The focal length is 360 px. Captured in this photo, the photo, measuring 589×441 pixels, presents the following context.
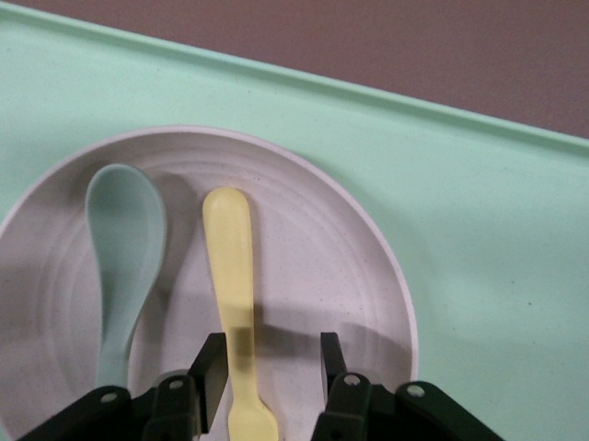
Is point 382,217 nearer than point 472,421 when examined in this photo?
No

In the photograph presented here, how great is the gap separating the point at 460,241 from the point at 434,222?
1.5 cm

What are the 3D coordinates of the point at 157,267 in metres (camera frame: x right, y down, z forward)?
(-0.064, 0.021, 0.164)

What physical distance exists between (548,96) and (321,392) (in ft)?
0.588

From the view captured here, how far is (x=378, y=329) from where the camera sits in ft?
0.558

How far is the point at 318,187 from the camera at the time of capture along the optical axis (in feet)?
0.506

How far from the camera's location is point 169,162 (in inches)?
6.48

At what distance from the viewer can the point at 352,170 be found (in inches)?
6.71

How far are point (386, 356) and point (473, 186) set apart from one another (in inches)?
3.54

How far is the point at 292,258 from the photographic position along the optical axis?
0.568ft

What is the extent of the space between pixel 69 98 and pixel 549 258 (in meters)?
0.246

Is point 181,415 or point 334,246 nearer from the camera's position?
point 181,415

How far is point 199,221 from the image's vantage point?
0.567ft

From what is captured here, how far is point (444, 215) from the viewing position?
170mm

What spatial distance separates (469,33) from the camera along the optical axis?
16.3 centimetres

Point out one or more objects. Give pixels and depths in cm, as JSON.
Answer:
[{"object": "grey-green spoon", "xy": [124, 265], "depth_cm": 16.4}, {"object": "off-white plate", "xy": [314, 276], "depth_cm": 17.3}]

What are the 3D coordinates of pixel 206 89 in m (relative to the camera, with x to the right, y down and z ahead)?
(-0.043, -0.063, 0.170)

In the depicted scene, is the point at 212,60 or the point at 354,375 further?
the point at 212,60
